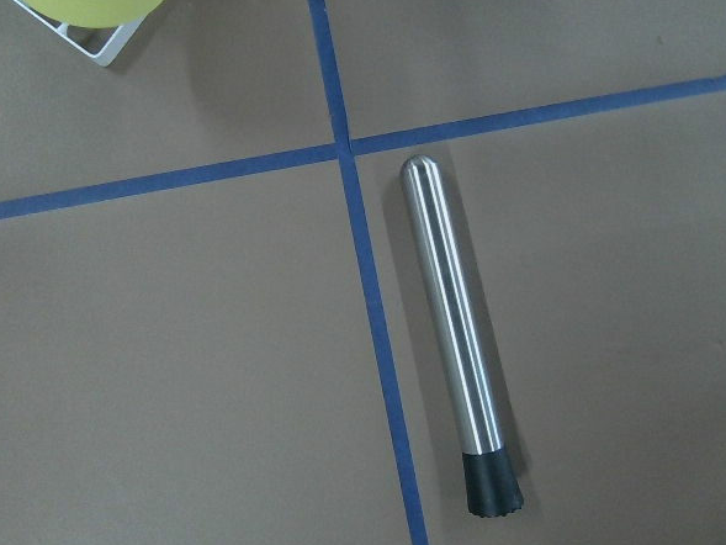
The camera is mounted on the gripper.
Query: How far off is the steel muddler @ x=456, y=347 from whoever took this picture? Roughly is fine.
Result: Close to 33cm.
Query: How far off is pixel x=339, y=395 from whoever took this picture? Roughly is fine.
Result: Close to 34cm.
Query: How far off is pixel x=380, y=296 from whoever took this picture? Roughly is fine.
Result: Close to 34cm.
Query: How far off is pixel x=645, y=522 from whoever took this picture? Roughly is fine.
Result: Close to 35cm.
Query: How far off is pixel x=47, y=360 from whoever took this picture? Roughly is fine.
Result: Close to 33cm.
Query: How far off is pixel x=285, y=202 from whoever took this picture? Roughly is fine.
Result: Close to 34cm.
